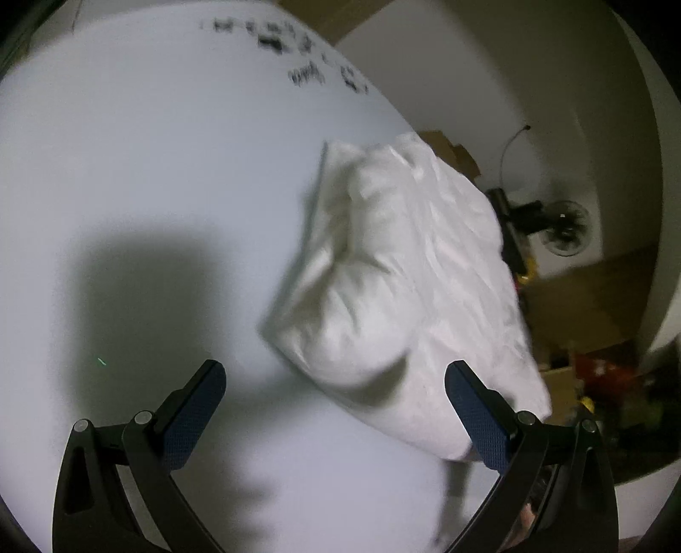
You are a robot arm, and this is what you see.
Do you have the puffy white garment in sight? Yes.
